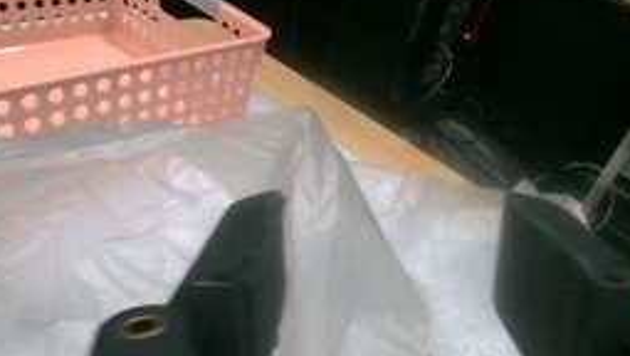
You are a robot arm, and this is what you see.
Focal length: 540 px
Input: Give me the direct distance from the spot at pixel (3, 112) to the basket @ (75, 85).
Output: Roughly 4.2 cm in a straight line.
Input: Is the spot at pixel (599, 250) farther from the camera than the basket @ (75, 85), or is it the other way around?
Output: That would be the basket @ (75, 85).
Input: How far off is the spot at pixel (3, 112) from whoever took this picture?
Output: 30.6 cm.
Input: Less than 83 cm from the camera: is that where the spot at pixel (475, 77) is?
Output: no
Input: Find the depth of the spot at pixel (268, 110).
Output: Maybe 50.5 cm.
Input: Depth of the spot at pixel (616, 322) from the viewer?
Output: 7.1 cm.
